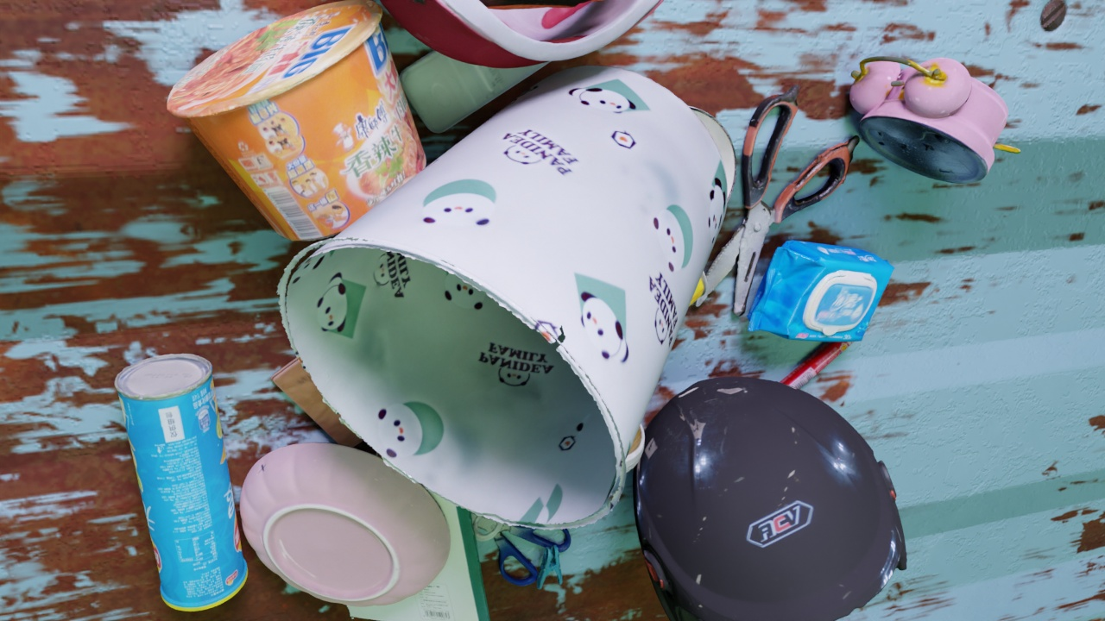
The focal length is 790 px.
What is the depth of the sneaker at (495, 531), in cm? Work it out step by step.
Edge pixels: (476, 535), (645, 436)
True span across the view ≈ 17.9 cm
Span in pixels = √((645 - 476)² + (535 - 436)²) = 196 px
Distance = focal length × true span / span in pixels = 790 × 17.9 / 196 = 72.1 cm
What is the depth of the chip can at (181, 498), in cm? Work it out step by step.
Edge pixels: (157, 356), (204, 610)
True span across the view ≈ 21.4 cm
Span in pixels = √((204 - 157)² + (610 - 356)²) = 258 px
Distance = focal length × true span / span in pixels = 790 × 21.4 / 258 = 65.5 cm
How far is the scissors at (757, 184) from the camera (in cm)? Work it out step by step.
Edge pixels: (776, 95), (702, 303)
True span across the view ≈ 21.0 cm
Span in pixels = √((776 - 702)² + (303 - 95)²) = 221 px
Distance = focal length × true span / span in pixels = 790 × 21.0 / 221 = 75.1 cm
